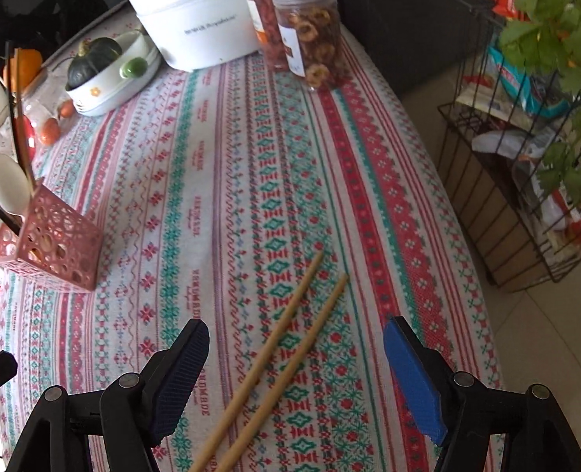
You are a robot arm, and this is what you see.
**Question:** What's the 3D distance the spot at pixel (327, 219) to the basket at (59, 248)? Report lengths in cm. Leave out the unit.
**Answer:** 24.2

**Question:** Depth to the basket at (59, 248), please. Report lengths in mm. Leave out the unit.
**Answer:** 198

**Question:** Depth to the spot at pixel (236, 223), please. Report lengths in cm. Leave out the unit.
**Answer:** 23.5

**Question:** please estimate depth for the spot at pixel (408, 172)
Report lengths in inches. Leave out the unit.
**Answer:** 8.7

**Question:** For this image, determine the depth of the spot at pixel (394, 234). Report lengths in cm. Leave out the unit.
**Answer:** 20.0

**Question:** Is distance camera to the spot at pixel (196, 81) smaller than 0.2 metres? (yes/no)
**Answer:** no

